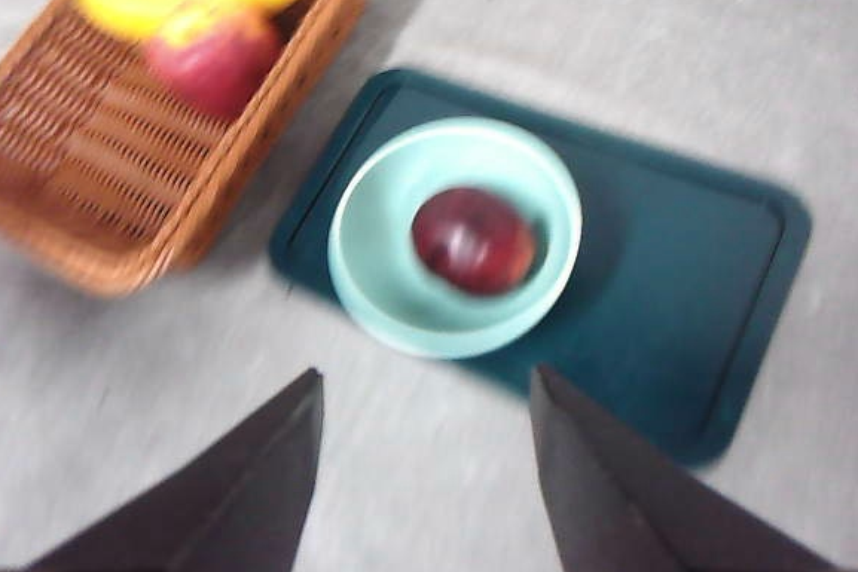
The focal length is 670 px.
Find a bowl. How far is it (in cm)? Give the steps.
Location: (387, 288)
Opposite edges: (416, 353), (493, 121)
Span in the image = sqrt((493 - 416)^2 + (353 - 121)^2) = 244 px
True span: about 12.2 cm
Distance from the camera = focal length * true span / span in the image = 670 * 12.2 / 244 = 33.5 cm
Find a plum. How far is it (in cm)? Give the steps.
Location: (473, 238)
Opposite edges: (419, 212), (530, 268)
Span in the image = sqrt((530 - 419)^2 + (268 - 212)^2) = 124 px
True span: about 6.1 cm
Distance from the camera = focal length * true span / span in the image = 670 * 6.1 / 124 = 33.0 cm
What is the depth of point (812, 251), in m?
0.338
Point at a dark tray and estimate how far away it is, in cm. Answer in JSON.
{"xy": [660, 323], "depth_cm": 33.7}
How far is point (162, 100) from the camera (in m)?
0.458
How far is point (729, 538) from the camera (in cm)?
7.0
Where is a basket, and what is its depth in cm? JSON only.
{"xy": [116, 184], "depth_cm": 43.9}
